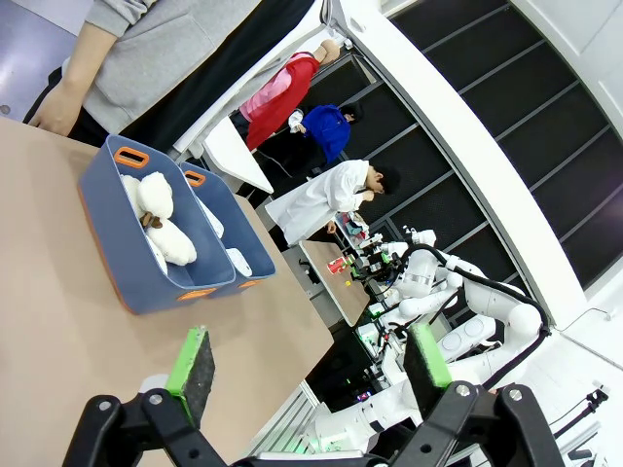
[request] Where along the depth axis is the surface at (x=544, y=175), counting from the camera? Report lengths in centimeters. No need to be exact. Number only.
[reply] 332
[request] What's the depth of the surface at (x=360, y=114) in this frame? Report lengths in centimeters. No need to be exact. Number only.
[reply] 409
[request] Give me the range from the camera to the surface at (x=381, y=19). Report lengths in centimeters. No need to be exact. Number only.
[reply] 429
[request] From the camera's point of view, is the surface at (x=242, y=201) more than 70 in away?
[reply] No.
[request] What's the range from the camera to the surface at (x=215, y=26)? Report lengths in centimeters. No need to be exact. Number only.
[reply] 60
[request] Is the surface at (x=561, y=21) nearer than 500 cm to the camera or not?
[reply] Yes.
